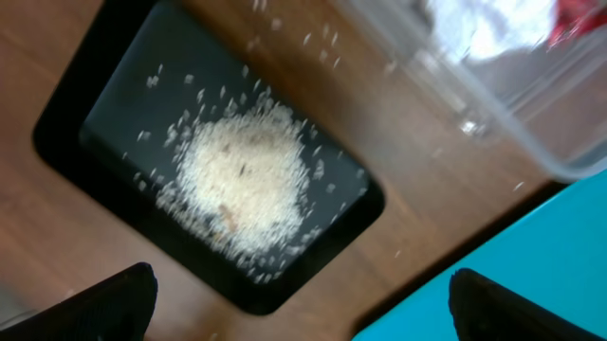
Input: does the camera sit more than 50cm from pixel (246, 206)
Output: no
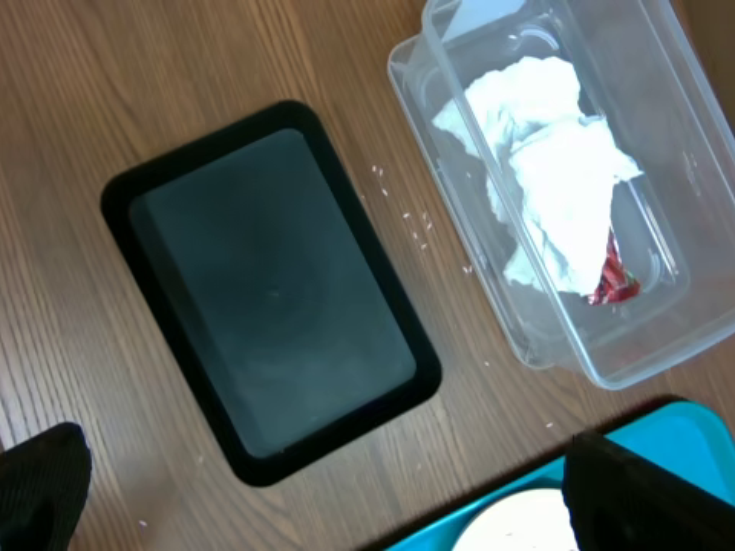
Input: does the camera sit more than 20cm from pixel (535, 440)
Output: yes
